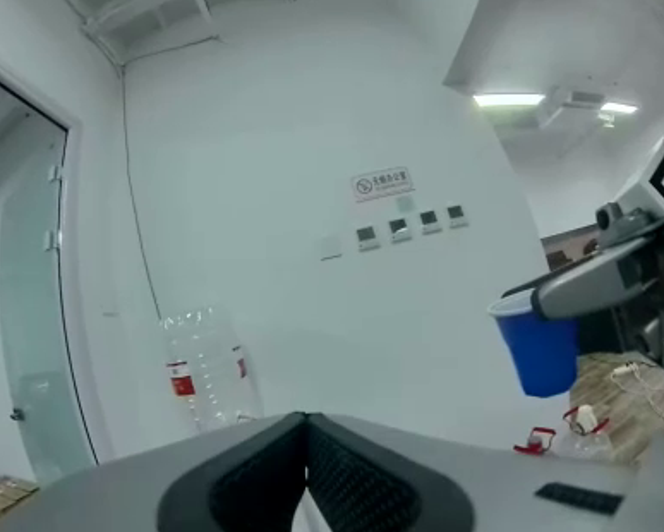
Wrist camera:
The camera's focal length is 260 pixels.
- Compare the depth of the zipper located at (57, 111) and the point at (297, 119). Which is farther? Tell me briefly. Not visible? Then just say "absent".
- absent
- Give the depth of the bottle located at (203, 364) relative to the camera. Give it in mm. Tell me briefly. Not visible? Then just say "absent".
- Maybe 649 mm.
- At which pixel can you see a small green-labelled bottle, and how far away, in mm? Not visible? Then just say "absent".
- absent
